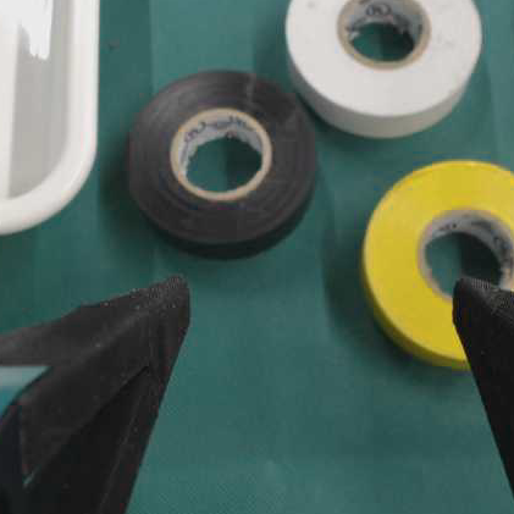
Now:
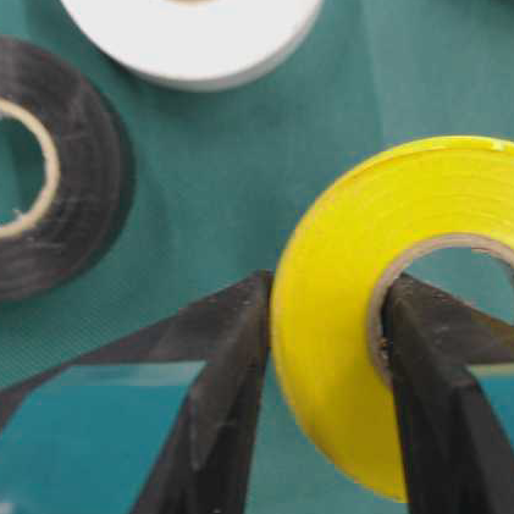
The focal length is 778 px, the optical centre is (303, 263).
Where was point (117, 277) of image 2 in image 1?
[290, 257]
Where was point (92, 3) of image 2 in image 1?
[312, 59]
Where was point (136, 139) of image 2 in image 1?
[318, 163]
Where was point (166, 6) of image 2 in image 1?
[362, 68]
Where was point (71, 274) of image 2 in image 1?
[267, 234]
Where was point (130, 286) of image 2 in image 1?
[298, 265]
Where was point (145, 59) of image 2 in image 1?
[343, 98]
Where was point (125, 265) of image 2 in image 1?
[297, 249]
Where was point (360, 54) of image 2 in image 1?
[487, 128]
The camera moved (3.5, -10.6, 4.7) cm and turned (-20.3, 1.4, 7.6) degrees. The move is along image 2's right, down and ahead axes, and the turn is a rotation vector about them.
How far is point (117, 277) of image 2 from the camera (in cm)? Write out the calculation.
Same point in image 1: (290, 257)
Lens distortion: small
Corrected for the turn = (290, 257) rotated by (20.3, -1.4, -7.6) degrees = (249, -28)
Disparity in y = -28 - 277 = -305 px
Pixels from centre = -28 - 263 = -291 px
Depth = (focal length × move down - pixels from centre × move ahead) / disparity = (778 × (-10.6) - (-291) × 4.7) / (-305) = (-8246.8 - (-1367.7)) / (-305) = -6879.1 / (-305) = 22.6 cm
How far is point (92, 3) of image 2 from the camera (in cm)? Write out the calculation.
Same point in image 1: (312, 59)
Lens distortion: small
Corrected for the turn = (312, 59) rotated by (20.3, -1.4, -7.6) degrees = (240, -279)
Disparity in y = -279 - 3 = -282 px
Pixels from centre = -279 - 263 = -542 px
Depth = (focal length × move down - pixels from centre × move ahead) / disparity = (778 × (-10.6) - (-542) × 4.7) / (-282) = (-8246.8 - (-2547.4)) / (-282) = -5699.4 / (-282) = 20.2 cm
